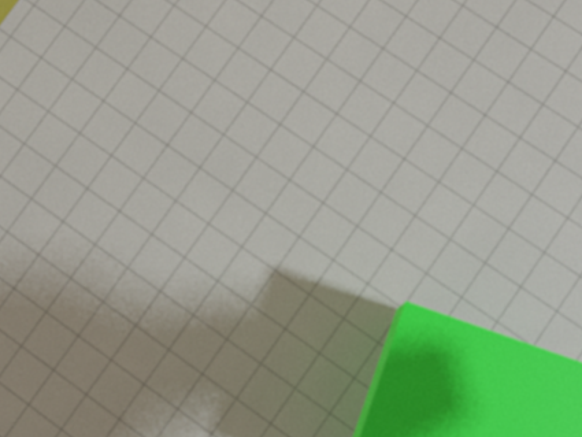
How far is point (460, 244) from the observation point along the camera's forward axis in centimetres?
20.6

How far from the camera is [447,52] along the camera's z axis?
0.709 ft

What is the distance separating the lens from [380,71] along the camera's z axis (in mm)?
217

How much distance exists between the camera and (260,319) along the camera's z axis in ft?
0.686

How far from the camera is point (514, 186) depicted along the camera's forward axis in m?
0.208

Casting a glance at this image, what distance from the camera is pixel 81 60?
8.97 inches

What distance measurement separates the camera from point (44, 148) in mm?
224

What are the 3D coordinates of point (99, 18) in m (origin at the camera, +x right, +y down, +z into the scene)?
(-0.059, -0.062, 0.229)

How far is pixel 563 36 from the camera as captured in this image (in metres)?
0.213

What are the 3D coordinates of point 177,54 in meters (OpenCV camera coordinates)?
(-0.035, -0.050, 0.225)

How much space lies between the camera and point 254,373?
207mm
